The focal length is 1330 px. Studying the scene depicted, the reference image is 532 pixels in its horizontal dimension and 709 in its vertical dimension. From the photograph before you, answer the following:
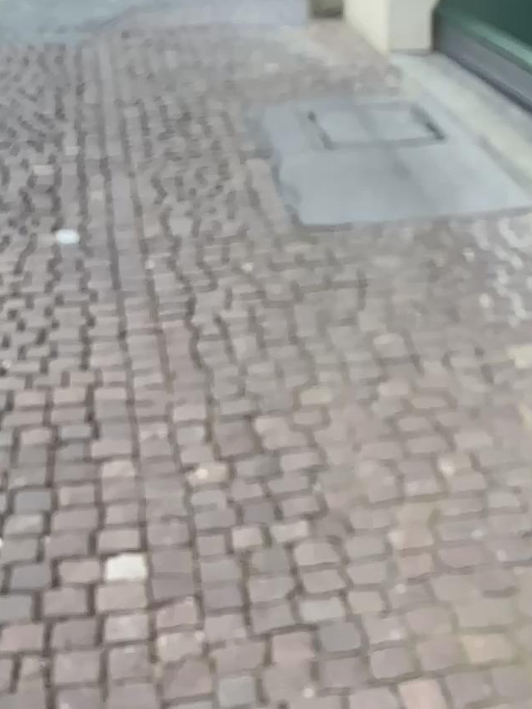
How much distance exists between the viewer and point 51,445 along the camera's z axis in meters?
3.35

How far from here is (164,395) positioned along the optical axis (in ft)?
11.8

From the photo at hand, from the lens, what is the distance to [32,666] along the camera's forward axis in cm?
251

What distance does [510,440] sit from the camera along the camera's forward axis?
3.20 m

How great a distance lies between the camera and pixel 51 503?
3084mm

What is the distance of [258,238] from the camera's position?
471cm

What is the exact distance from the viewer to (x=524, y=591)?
8.55 feet

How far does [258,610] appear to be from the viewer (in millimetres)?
2634

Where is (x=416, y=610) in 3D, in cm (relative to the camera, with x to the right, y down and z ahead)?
(30, 50, 258)

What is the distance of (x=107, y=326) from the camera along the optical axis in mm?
4070
